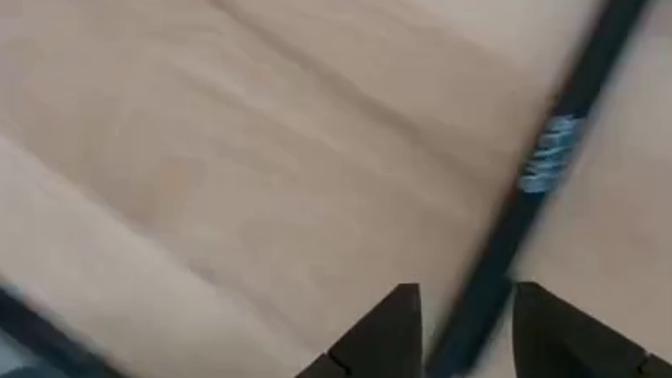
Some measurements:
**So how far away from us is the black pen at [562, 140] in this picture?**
126 millimeters.

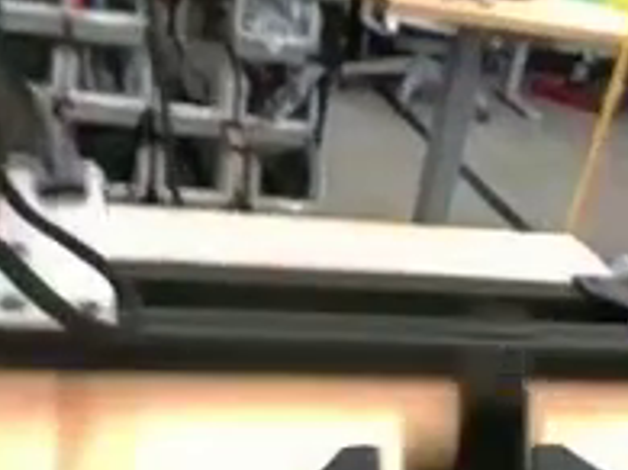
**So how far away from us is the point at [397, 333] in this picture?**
460 millimeters.

